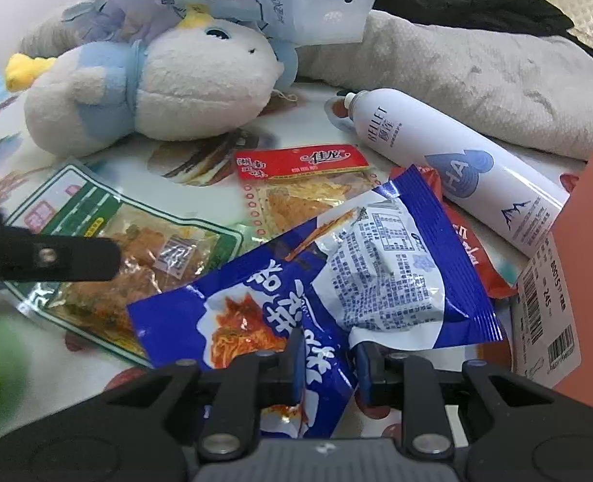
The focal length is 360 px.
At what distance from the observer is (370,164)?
0.297 metres

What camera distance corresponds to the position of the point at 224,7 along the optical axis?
0.844 feet

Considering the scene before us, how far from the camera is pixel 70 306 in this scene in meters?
0.175

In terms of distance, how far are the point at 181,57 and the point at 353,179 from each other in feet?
0.540

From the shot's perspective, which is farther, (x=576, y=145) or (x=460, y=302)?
(x=576, y=145)

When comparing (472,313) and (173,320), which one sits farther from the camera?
(173,320)

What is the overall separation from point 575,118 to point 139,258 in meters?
0.468

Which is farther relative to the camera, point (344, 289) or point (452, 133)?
point (452, 133)

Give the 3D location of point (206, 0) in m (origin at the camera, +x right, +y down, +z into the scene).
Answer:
(-0.080, -0.201, 0.246)

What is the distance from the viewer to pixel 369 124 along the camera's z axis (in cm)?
28.8

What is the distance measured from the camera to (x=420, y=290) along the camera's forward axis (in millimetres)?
132

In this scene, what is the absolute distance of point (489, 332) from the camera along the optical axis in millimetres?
126

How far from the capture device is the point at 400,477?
0.045m

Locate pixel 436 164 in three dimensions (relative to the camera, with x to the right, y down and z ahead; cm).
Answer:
(10.4, -5.9, 25.3)

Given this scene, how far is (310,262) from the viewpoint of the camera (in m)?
0.163

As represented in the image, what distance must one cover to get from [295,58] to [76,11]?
0.228m

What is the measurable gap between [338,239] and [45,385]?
6.72 inches
